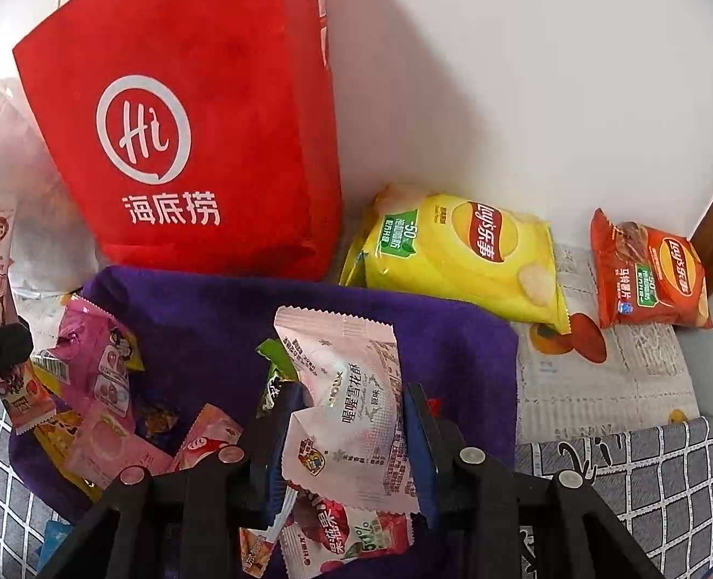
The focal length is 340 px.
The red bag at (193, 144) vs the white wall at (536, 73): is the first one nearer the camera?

yes

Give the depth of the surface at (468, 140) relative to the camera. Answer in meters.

The surface at (468, 140) sits about 0.260 m away.

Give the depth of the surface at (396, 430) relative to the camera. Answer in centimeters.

Its depth is about 9.8 cm.

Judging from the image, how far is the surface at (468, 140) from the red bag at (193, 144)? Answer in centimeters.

It's about 21.7 cm.

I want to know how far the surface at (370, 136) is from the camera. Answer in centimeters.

Close to 26.9 cm.

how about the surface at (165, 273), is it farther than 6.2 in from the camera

yes

